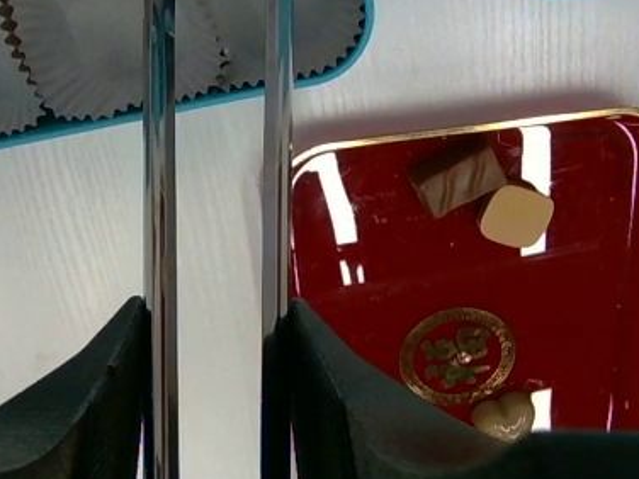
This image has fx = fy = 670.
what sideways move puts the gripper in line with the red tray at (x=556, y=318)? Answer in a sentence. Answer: Compared with the fingertips, the red tray sits off to the side by 15.6 centimetres to the right.
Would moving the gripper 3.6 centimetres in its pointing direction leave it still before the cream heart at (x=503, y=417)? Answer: Yes.
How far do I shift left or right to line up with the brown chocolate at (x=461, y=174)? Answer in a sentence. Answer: Laterally, the brown chocolate at (x=461, y=174) lies away from the gripper tips by 9.8 centimetres to the right.
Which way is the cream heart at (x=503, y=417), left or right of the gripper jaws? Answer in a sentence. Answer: With the gripper as reference, the cream heart at (x=503, y=417) sits to the right.
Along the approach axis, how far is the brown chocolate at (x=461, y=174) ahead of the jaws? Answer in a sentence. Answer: Moving straight along its axis, the tool tip reaches the level of the brown chocolate at (x=461, y=174) after 11.0 centimetres.
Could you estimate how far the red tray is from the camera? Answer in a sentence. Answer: The red tray appears at a camera distance of 31.0 centimetres.
